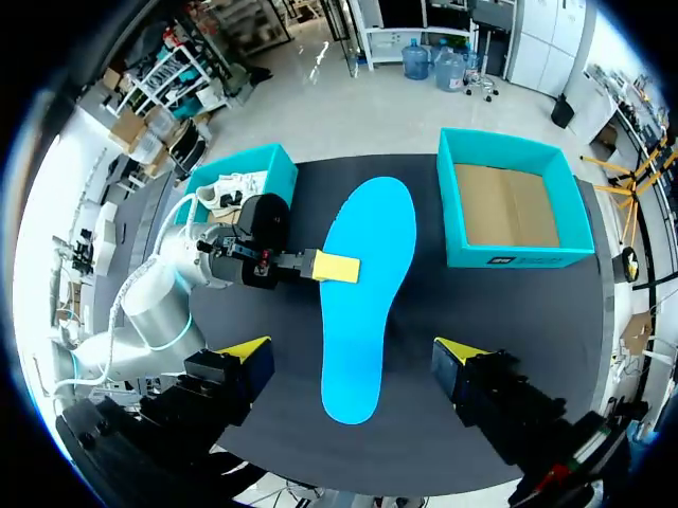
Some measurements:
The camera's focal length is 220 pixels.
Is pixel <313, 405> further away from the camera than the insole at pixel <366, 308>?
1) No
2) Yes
2) Yes
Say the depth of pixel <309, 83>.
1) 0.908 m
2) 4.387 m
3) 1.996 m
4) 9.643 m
3) 1.996 m
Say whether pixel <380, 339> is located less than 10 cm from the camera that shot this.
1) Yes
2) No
2) No
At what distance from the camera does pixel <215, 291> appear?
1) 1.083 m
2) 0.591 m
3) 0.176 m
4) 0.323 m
2) 0.591 m
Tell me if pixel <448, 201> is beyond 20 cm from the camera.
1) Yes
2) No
1) Yes
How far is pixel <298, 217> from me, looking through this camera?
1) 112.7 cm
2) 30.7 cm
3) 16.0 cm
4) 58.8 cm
4) 58.8 cm
